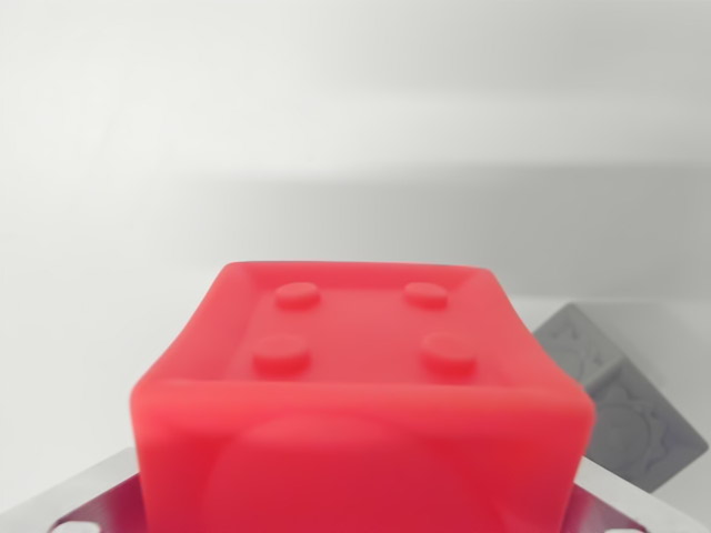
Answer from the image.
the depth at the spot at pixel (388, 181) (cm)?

~23.6 centimeters

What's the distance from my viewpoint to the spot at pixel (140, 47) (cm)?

~22.0 centimeters

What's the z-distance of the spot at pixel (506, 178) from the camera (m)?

~0.235 meters

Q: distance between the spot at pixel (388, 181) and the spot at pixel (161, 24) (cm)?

~10.6 centimeters

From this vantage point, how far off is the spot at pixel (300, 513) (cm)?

~7.5 centimeters

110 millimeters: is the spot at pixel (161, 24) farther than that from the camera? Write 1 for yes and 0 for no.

1

